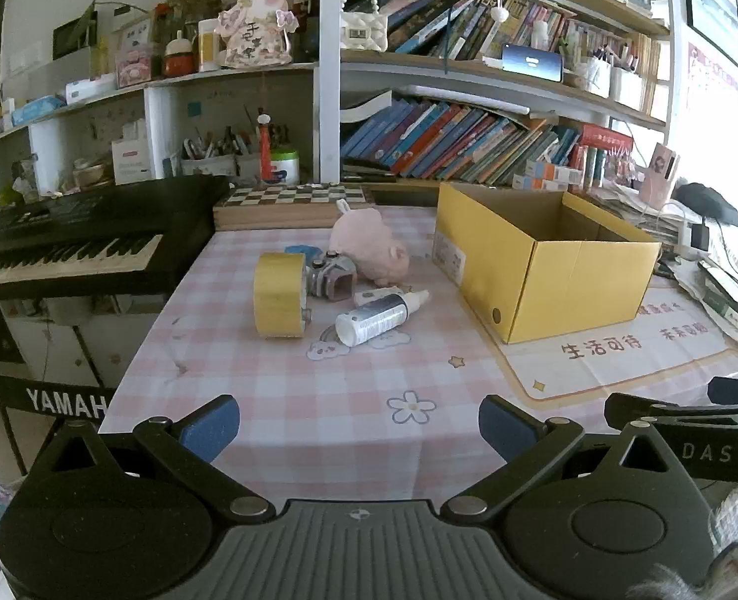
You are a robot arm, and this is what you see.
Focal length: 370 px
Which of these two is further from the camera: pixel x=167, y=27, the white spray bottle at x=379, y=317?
Probably pixel x=167, y=27.

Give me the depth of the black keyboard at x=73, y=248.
It's about 0.528 m away.

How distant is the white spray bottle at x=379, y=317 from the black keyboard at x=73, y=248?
Best guess: 0.596 m.

